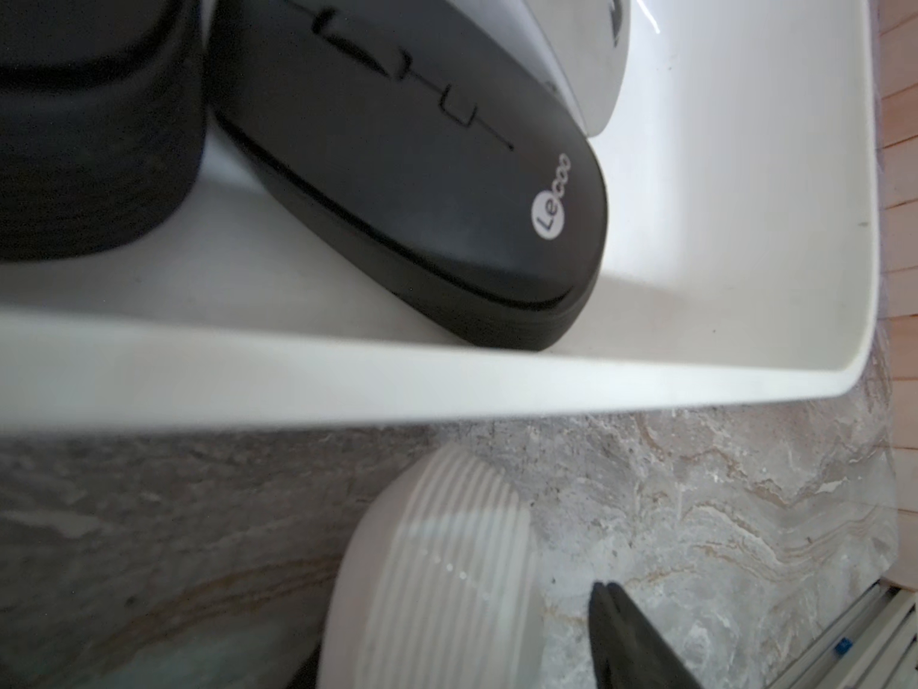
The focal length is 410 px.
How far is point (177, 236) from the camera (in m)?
0.074
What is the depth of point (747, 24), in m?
0.137
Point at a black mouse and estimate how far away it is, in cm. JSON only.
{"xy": [401, 134], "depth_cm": 7.3}
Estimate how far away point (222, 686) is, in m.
0.078
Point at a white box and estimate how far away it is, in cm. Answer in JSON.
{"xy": [738, 277], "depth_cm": 14.1}
